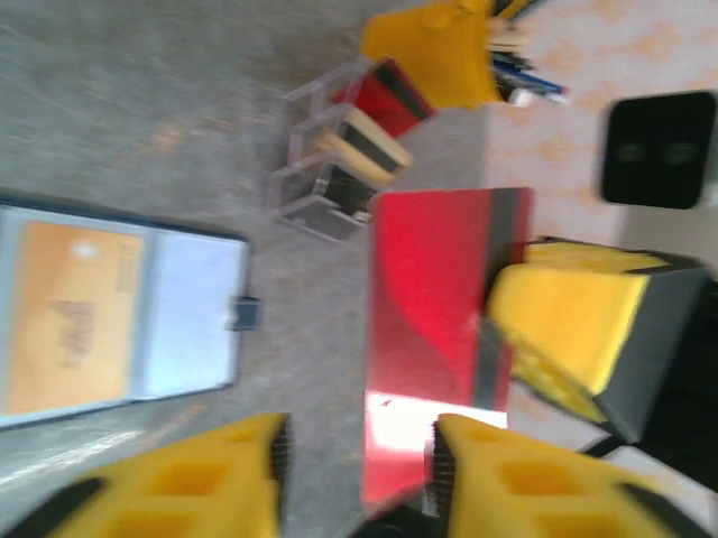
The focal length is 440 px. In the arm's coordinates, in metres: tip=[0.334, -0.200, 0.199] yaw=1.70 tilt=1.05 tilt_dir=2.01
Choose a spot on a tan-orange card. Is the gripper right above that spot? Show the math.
Tan-orange card: pixel (73, 319)
Where the gripper would land: (9, 318)
Offset right in the image ≈ 0.024 m
Offset up in the image ≈ -0.006 m
Image right, in the arm's axes = (cos(yaw), sin(yaw)) = (cos(1.70), sin(1.70)) = (-0.129, 0.992)
Image up, in the arm's axes = (-sin(yaw), cos(yaw)) = (-0.992, -0.129)
Move = offset right · image right + offset up · image up = 0.024 · (-0.129, 0.992) + (-0.006) · (-0.992, -0.129) = (0.003, 0.025) m
New position = tip + move = (0.334, -0.200) + (0.003, 0.025) = (0.337, -0.175) m
Distance to move = √(0.003² + 0.025²) = 0.025 m
Lined up (within 0.02 m)? 0.025 ≥ 0.02, so no
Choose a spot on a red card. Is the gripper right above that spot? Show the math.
Red card: pixel (436, 291)
Where the gripper would land: (9, 318)
Offset right in the image ≈ 0.031 m
Offset up in the image ≈ 0.025 m
Image right, in the arm's axes = (cos(yaw), sin(yaw)) = (cos(1.70), sin(1.70)) = (-0.129, 0.992)
Image up, in the arm's axes = (-sin(yaw), cos(yaw)) = (-0.992, -0.129)
Move = offset right · image right + offset up · image up = 0.031 · (-0.129, 0.992) + 0.025 · (-0.992, -0.129) = (-0.029, 0.028) m
New position = tip + move = (0.334, -0.200) + (-0.029, 0.028) = (0.305, -0.172) m
Distance to move = √((-0.029)² + 0.028²) = 0.040 m
Lined up (within 0.02 m)? 0.040 ≥ 0.02, so no
